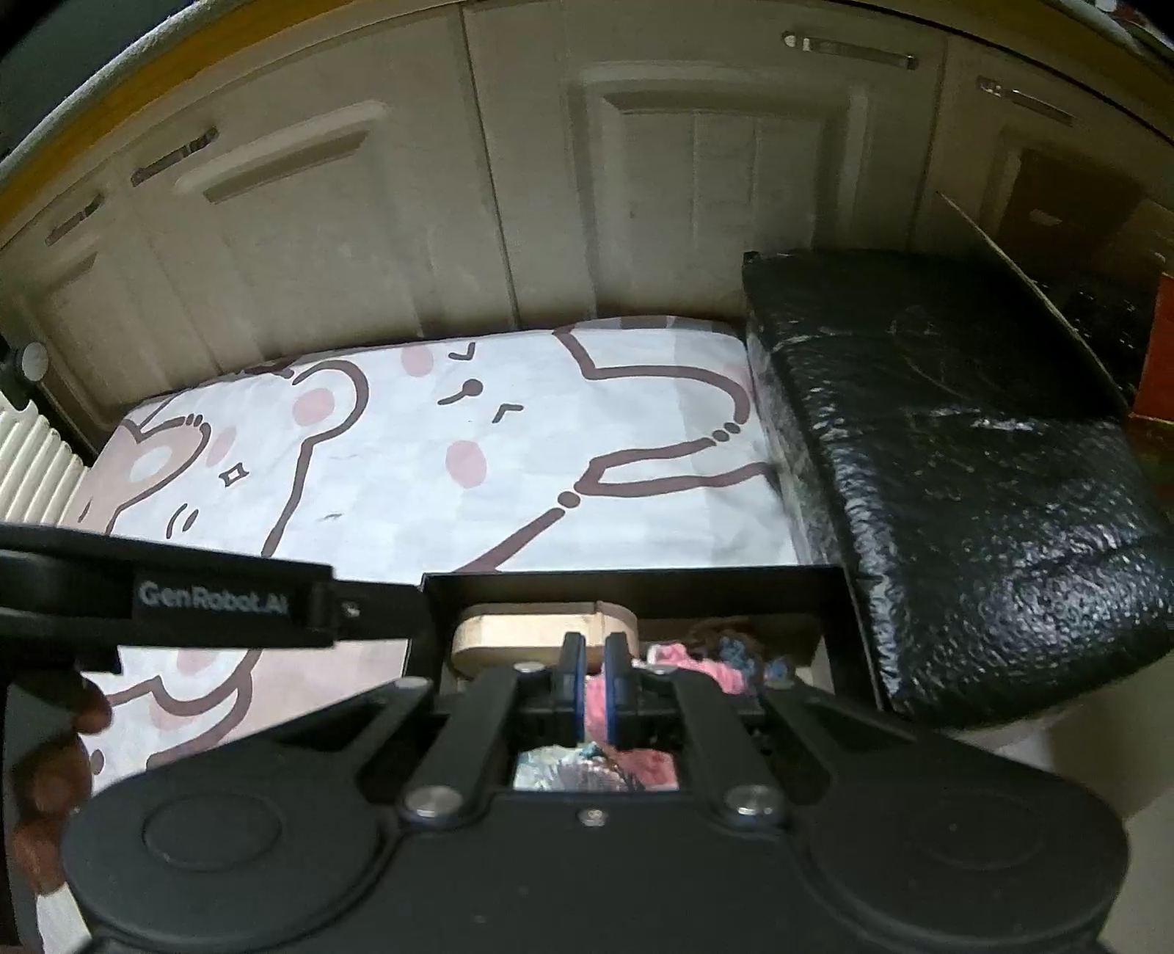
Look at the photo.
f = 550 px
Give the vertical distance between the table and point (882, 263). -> It's 9.0 cm up.
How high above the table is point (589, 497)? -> It's 0.0 cm up.
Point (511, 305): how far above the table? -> Its height is 2.4 cm.
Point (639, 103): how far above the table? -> Its height is 19.7 cm.
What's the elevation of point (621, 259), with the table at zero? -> It's 6.1 cm up.
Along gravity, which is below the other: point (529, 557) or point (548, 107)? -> Point (529, 557) is lower.
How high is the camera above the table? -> It's 27.4 cm up.
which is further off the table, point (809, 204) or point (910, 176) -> Point (910, 176) is higher.
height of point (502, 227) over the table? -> Its height is 10.0 cm.
